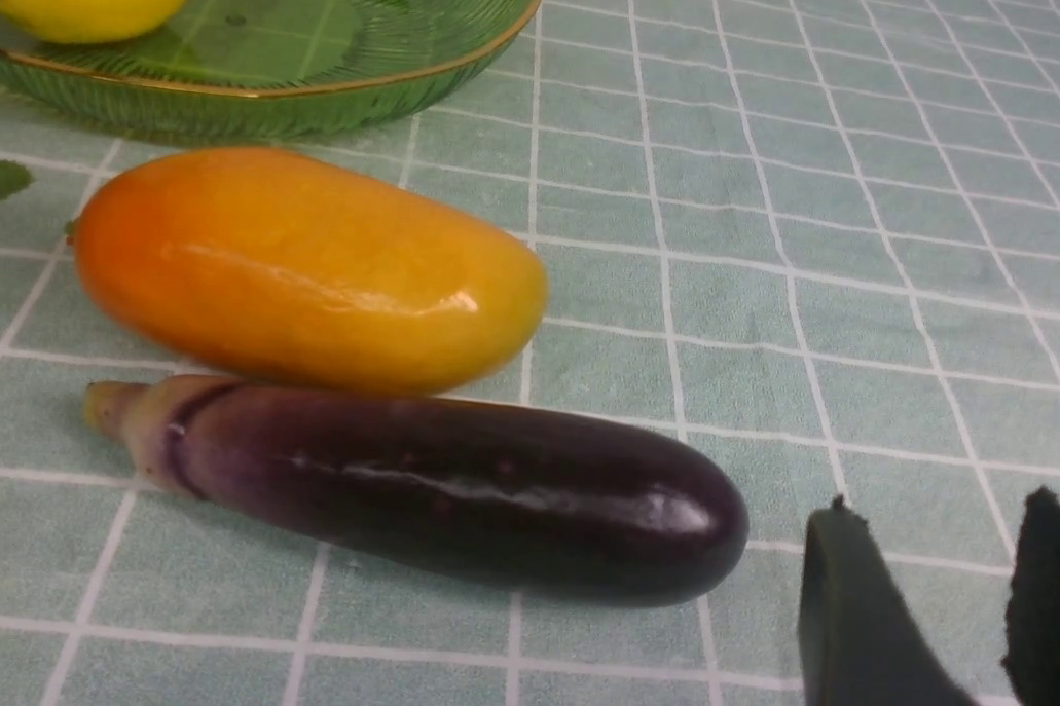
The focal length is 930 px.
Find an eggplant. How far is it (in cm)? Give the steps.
Pixel: (436, 490)
Edges: (163, 432), (746, 538)
Size in the image = √((746 - 163)² + (538 - 432)²) = 593 px
Real size ≈ 13.4 cm
Depth = focal length × real size / size in the image = 930 × 13.4 / 593 = 21.0 cm
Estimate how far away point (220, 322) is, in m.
0.227
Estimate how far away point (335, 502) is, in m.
0.200
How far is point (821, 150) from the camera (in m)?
0.410
